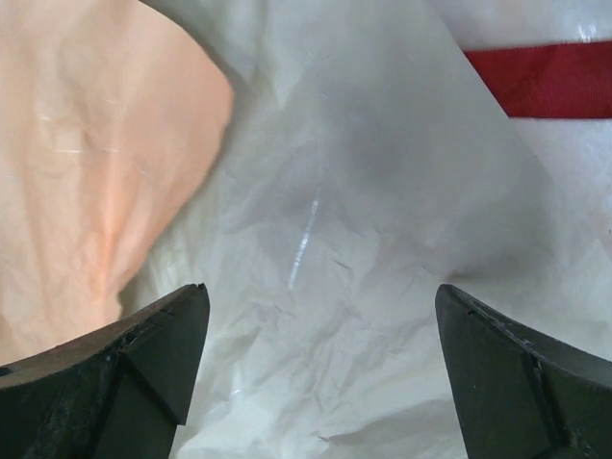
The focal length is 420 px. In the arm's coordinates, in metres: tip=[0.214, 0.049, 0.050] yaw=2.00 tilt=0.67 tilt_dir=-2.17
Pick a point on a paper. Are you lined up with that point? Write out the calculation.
Paper: pixel (75, 93)
Going straight down, the gripper lands at: (357, 251)
Offset right in the picture ≈ -0.123 m
Offset up in the picture ≈ 0.067 m
Picture right, in the arm's axes = (cos(yaw), sin(yaw)) = (cos(2.00), sin(2.00)) = (-0.416, 0.909)
Picture up, in the arm's axes = (-sin(yaw), cos(yaw)) = (-0.909, -0.416)
Move = offset right * picture right + offset up * picture up = -0.123 * (-0.416, 0.909) + 0.067 * (-0.909, -0.416) = (-0.010, -0.140) m
New position = tip + move = (0.214, 0.049) + (-0.010, -0.140) = (0.204, -0.091) m
Length of the move = sqrt((-0.010)^2 + (-0.140)^2) = 0.140 m
Lined up (within 0.02 m)? 0.140 >= 0.02, so no
